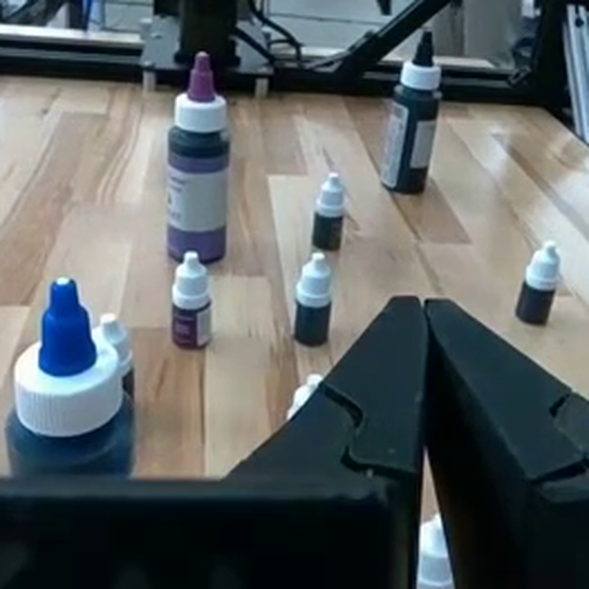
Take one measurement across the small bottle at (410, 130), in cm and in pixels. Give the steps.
Real size ≈ 12.3 cm
Edges: (401, 191), (426, 31)
Size in pixels = sqrt((426 - 401)^2 + (191 - 31)^2) = 162 px
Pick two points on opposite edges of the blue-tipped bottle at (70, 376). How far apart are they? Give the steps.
Real size ≈ 2.7 cm
Edges: (15, 378), (120, 375)
Size in pixels = sqrt((120 - 15)^2 + (378 - 375)^2) = 105 px
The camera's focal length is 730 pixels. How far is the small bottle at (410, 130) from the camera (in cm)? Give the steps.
Depth = focal length * real size / size in pixels = 730 * 12.3 / 162 = 55.4 cm
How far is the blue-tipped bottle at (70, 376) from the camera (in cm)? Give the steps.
Depth = focal length * real size / size in pixels = 730 * 2.7 / 105 = 18.8 cm
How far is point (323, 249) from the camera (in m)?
0.46
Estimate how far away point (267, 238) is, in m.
0.47
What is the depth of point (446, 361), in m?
0.09
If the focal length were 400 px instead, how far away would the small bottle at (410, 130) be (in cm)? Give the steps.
Depth = focal length * real size / size in pixels = 400 * 12.3 / 162 = 30.4 cm
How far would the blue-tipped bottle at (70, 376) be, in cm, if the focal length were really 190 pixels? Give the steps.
Depth = focal length * real size / size in pixels = 190 * 2.7 / 105 = 4.9 cm
